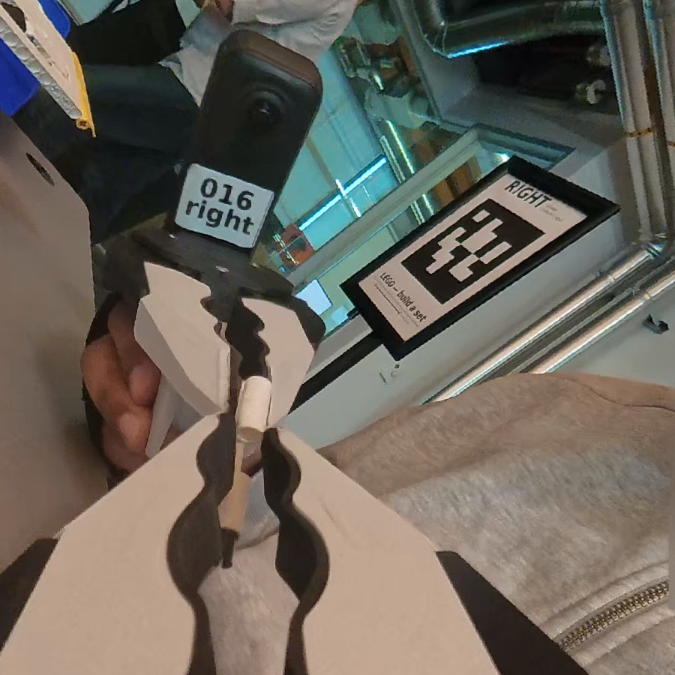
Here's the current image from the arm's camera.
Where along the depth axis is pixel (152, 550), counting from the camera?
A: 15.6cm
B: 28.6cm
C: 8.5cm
C
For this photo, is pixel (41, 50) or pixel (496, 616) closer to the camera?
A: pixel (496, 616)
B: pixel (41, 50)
A
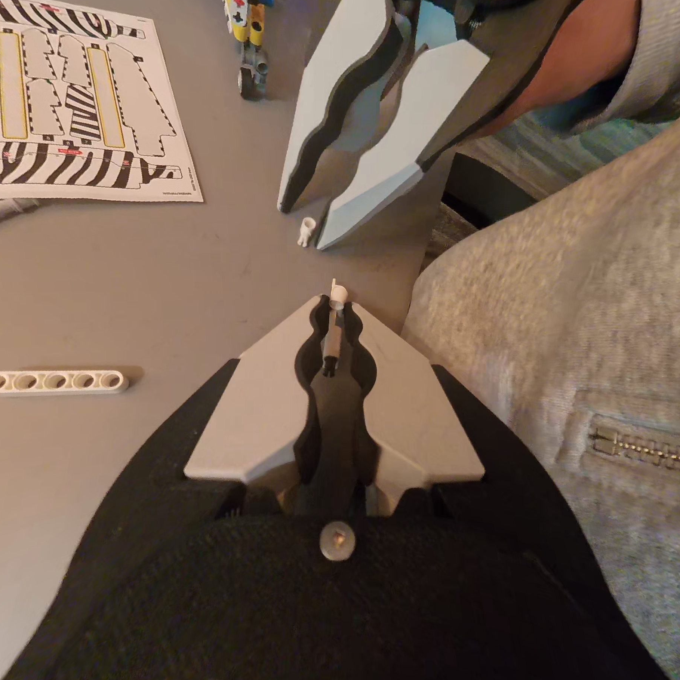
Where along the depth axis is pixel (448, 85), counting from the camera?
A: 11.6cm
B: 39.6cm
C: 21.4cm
A
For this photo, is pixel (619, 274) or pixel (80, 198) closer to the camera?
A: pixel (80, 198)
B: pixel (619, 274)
B
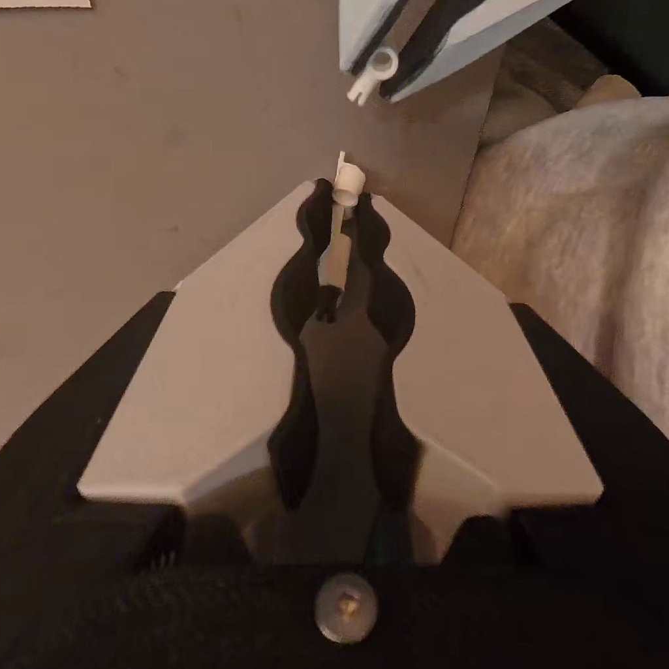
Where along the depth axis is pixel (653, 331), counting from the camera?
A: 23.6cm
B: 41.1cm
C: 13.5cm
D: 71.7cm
C
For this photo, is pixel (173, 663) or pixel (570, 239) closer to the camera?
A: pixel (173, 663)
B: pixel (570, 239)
A
